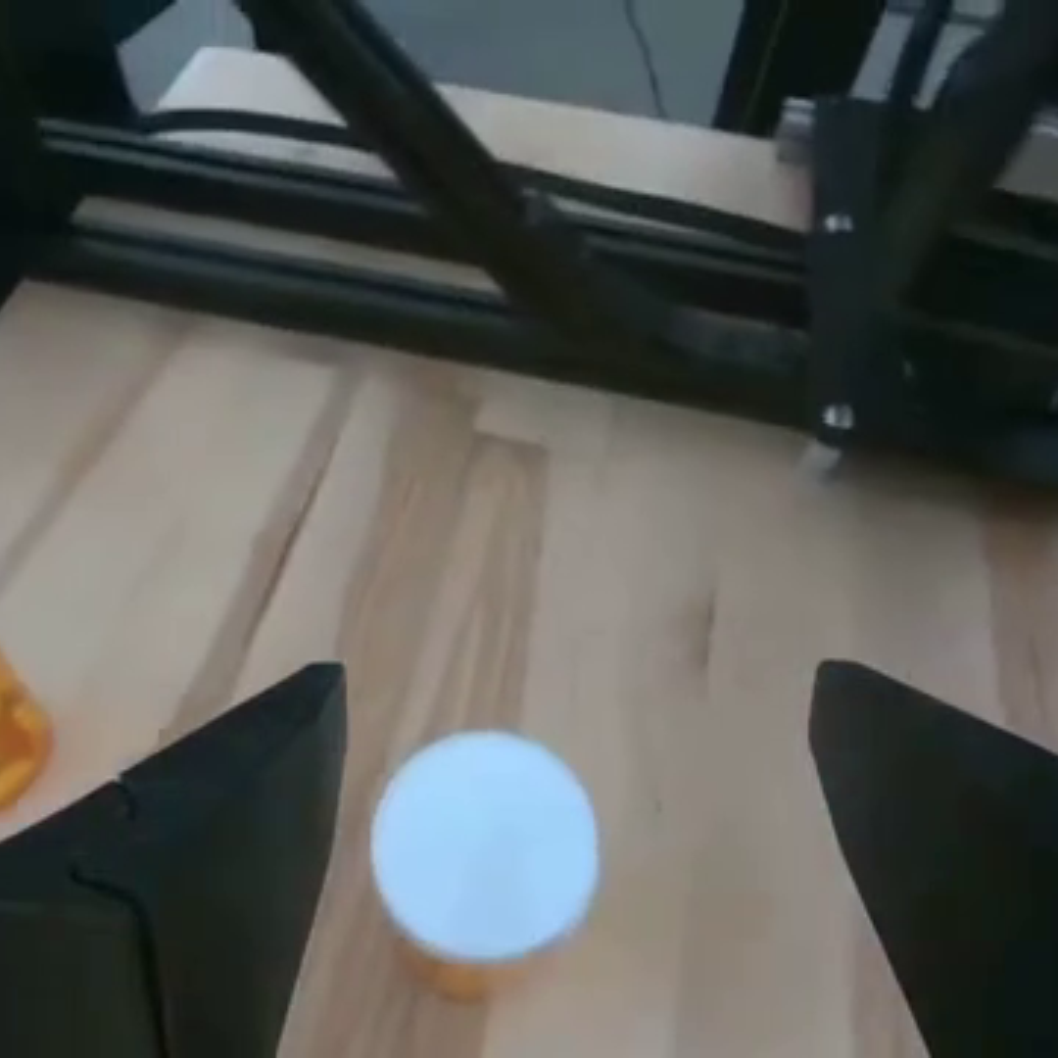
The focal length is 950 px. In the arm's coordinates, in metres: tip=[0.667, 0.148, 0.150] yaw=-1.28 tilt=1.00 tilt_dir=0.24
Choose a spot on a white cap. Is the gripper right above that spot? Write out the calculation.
White cap: pixel (483, 833)
Where the gripper would land: (512, 908)
Gap right in the image ≈ -0.005 m
Gap up in the image ≈ 0.014 m
Image right, in the arm's axes = (cos(yaw), sin(yaw)) = (cos(-1.28), sin(-1.28)) = (0.287, -0.958)
Image up, in the arm's axes = (-sin(yaw), cos(yaw)) = (0.958, 0.287)
Move = gap right * image right + gap up * image up = -0.005 * (0.287, -0.958) + 0.014 * (0.958, 0.287) = (0.012, 0.009) m
New position = tip + move = (0.667, 0.148) + (0.012, 0.009) = (0.679, 0.157) m
Distance to move = sqrt(0.012^2 + 0.009^2) = 0.015 m
Lined up (within 0.02 m)? 0.015 < 0.02, so yes
